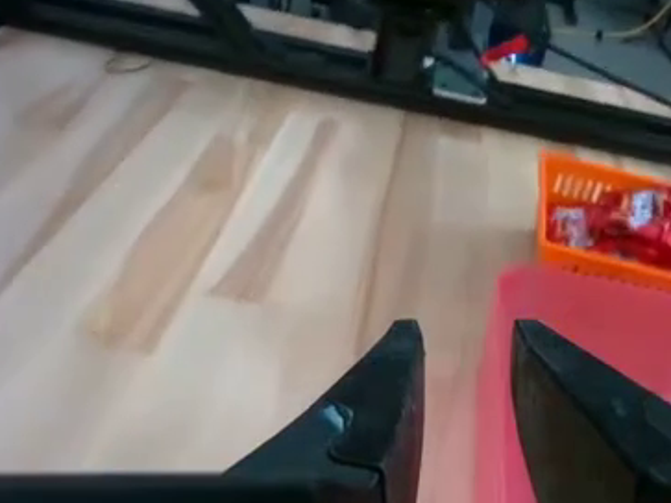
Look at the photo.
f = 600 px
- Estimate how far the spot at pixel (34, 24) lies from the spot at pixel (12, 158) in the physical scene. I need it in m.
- 0.220m
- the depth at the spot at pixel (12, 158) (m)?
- 0.430m
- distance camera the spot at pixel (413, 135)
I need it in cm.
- 52.0cm
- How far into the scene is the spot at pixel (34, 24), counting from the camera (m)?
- 0.586m
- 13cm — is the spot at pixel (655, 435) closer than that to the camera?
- yes
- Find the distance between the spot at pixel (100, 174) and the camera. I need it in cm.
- 42.6cm
